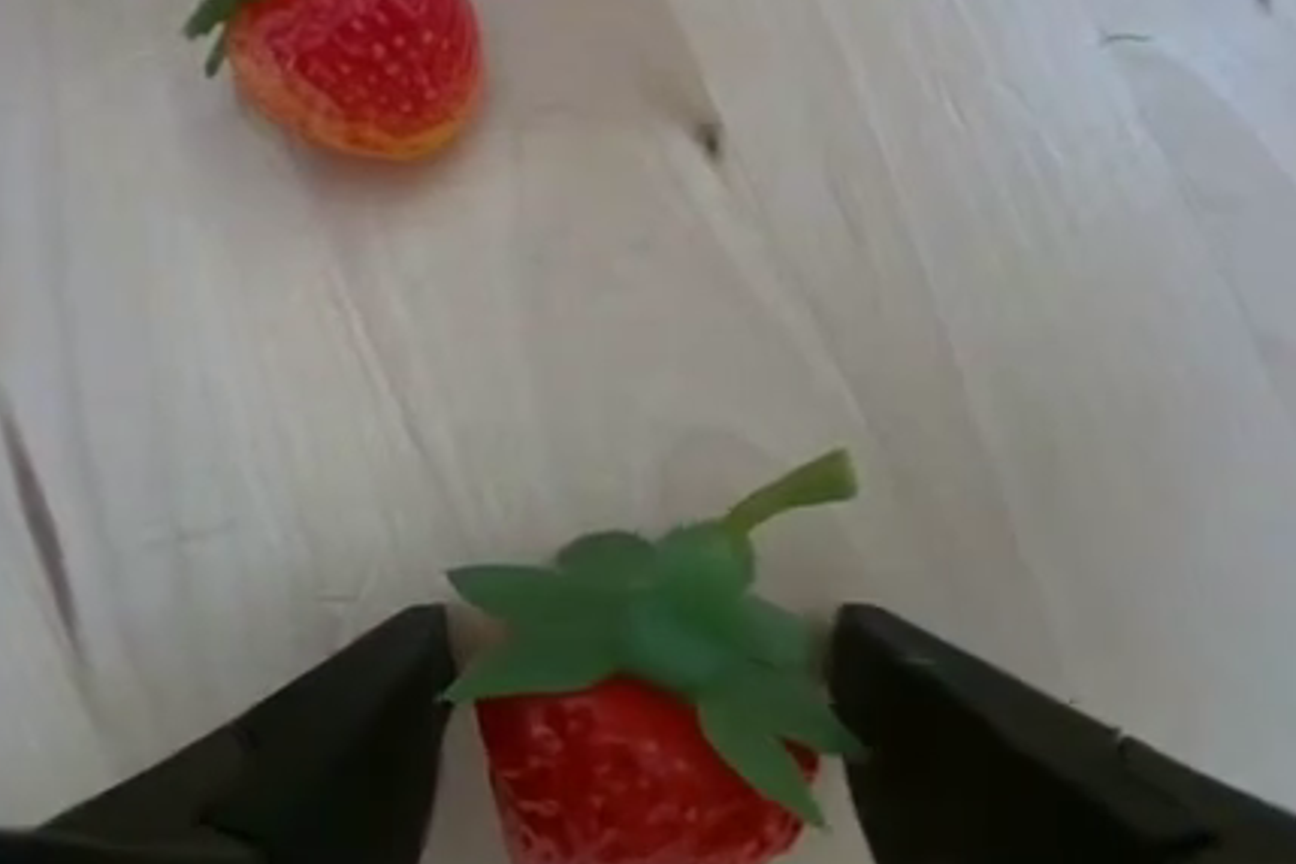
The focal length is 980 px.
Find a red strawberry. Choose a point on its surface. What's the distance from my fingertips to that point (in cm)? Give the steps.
Where the fingertips would meet: pixel (637, 656), depth ≈ 11.0 cm
Red strawberry: pixel (345, 19), depth ≈ 9.5 cm
Forward = object depth − fingertip depth = 9.5 − 11.0 = -1.5 cm
Right of the fingertips ≈ -3.0 cm
Down from the fingertips ≈ -6.5 cm
Distance = √(forward² + right² + down²) = √((-1.5)² + (-3.0)² + (-6.5)²) = 7.3 cm
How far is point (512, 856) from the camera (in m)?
0.10
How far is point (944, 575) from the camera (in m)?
0.11
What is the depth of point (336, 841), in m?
0.07
